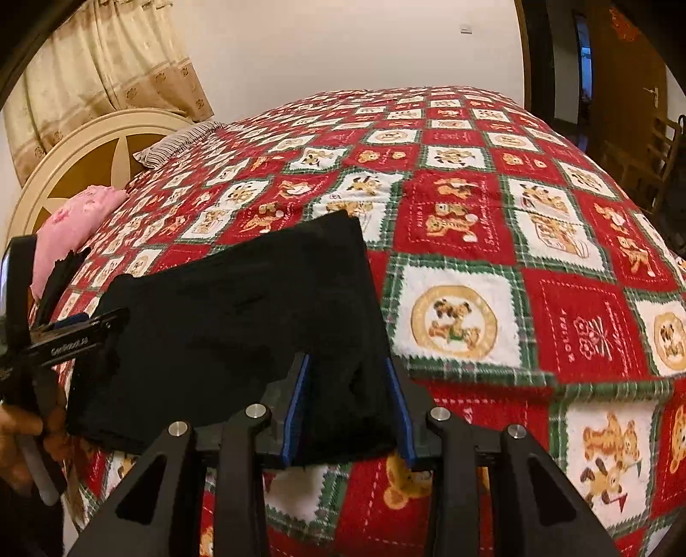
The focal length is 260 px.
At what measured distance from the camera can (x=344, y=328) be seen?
0.422 ft

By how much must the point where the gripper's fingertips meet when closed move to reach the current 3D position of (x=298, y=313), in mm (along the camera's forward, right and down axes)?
(9, -26, -27)

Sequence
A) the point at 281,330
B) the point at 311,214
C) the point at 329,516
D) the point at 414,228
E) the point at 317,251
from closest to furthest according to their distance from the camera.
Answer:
the point at 329,516 < the point at 281,330 < the point at 317,251 < the point at 414,228 < the point at 311,214

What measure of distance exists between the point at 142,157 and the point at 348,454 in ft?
5.973

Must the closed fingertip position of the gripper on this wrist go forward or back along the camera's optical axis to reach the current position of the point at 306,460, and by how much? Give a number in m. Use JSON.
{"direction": "back", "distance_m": 0.022}

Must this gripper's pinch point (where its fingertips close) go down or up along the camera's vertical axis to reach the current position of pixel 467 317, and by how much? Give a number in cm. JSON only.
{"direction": "up", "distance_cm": 2.4}

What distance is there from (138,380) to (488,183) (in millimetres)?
352

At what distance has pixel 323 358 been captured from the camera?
12.2 centimetres

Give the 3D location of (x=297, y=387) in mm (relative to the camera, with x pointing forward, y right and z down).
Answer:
(91, -17, 33)

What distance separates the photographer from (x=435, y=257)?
17.6 cm

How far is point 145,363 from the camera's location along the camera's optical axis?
5.57 inches

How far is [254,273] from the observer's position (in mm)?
160

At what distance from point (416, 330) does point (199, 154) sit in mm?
1030

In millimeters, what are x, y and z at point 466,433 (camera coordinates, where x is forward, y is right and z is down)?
(64, 36, 41)

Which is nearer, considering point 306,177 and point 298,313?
point 298,313

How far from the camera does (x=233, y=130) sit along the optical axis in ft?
3.119

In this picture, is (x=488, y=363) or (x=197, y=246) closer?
(x=488, y=363)

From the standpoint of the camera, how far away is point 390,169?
0.932 feet

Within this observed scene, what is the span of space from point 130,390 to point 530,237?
0.317m

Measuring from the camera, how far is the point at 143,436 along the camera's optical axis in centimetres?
11.2

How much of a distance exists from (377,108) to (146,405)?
0.751 m

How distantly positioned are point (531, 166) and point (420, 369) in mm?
305

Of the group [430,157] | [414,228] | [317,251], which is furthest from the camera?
[430,157]

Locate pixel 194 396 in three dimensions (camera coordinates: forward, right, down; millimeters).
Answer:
(125, -86, 57)

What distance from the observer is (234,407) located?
11.8cm

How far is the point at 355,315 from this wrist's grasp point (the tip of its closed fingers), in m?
0.027

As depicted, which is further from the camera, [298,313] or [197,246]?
[197,246]
